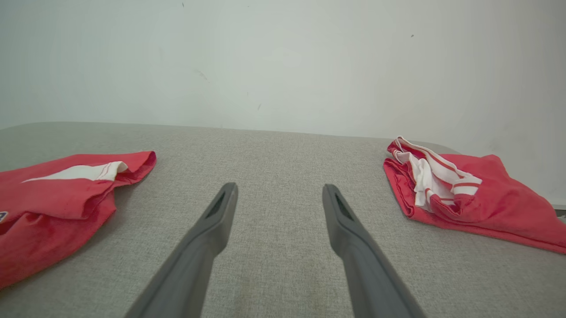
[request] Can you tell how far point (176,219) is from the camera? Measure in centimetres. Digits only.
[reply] 21
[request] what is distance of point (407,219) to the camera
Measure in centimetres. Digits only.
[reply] 23
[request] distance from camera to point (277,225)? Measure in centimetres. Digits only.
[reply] 21
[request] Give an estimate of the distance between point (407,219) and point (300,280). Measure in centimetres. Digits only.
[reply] 13
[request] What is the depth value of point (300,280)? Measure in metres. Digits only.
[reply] 0.17
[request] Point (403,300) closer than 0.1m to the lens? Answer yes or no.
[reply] yes
